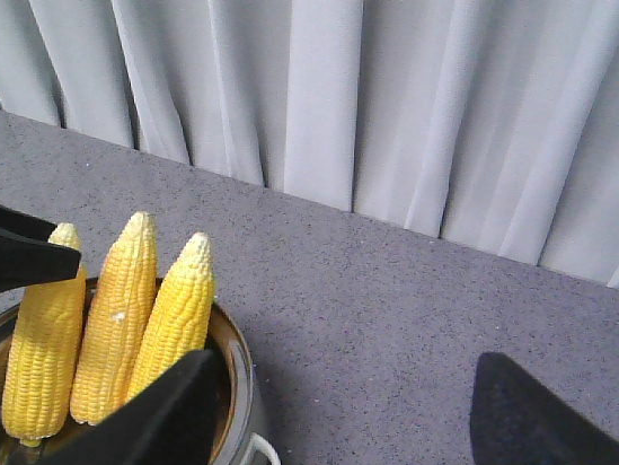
Operator: How far is the corn at (121, 305) from me, looking through this camera? Answer in a sentence.
Robot: It's roughly 0.442 m from the lens.
Operator: I need the length of the corn at (121, 305). Answer in a sentence.
Robot: That's around 0.173 m.
